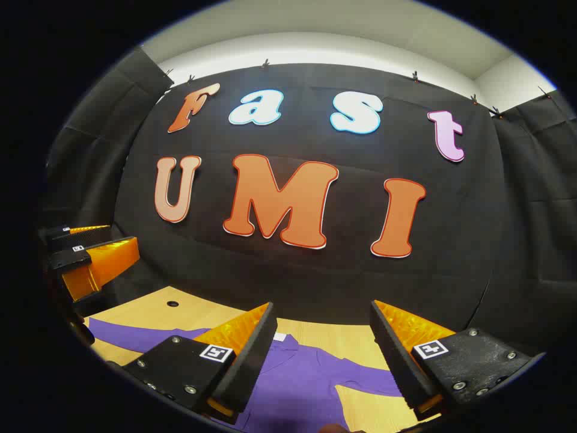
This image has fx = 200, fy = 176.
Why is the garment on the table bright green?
It isn't green; it's purple.

What distance separates the table at 172,316 from the camera? Report lengths in millimetres. No need to be exact.
About 549 mm.

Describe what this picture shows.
A fisheye view shows black and orange gripper fingers over a light wooden table with a purple garment spread on it, in front of a black curtain with large colorful letters.

Depth reading at the spot at pixel 322,103? Report lengths in millimetres. No need to be exact.
I'd estimate 591 mm.

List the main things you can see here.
Gripper fingers, purple garment, wooden table, black curtain, colorful letters

how far is it the spot at pixel 387,159 to the table at 172,316
Report lengths in millimetres. No need to be exact.
My estimate is 1014 mm.

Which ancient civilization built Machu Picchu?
Machu Picchu was built by the Inca.

